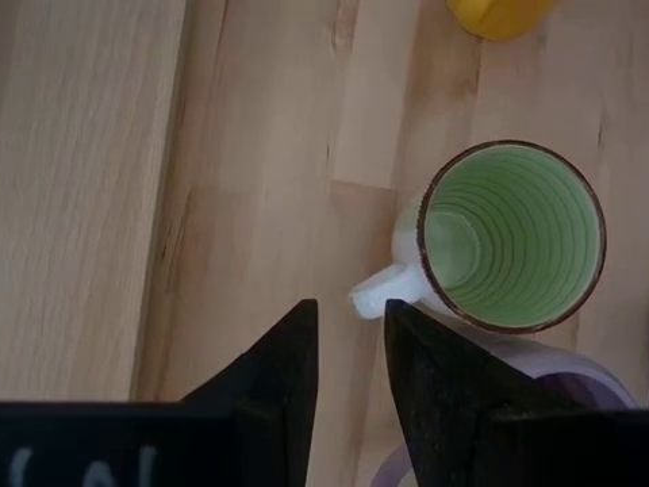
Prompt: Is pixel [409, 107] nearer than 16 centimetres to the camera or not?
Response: no

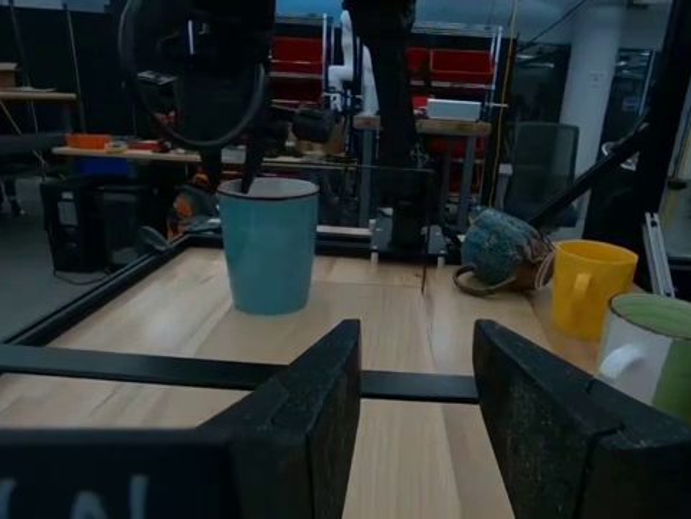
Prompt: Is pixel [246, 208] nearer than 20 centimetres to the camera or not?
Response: no

